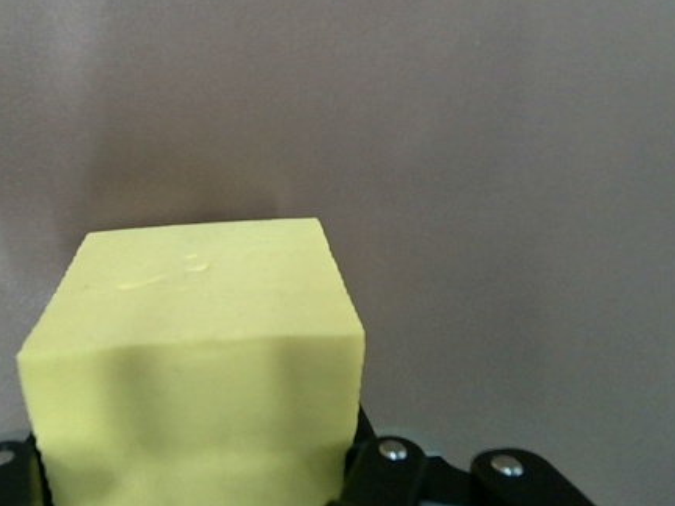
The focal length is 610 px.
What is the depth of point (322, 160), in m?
0.166
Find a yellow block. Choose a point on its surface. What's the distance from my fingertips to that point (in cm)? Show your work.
Where the fingertips would meet: at (210, 391), depth ≈ 16.4 cm
Yellow block: at (189, 363), depth ≈ 10.3 cm
Ahead = object depth − fingertip depth = 10.3 − 16.4 = -6.1 cm
Right of the fingertips ≈ 0.0 cm
Down from the fingertips ≈ -2.7 cm
Straight-line distance = √(ahead² + right² + down²) = √((-6.1)² + 0.0² + (-2.7)²) = 6.7 cm
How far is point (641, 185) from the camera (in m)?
0.177
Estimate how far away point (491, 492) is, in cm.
9.9
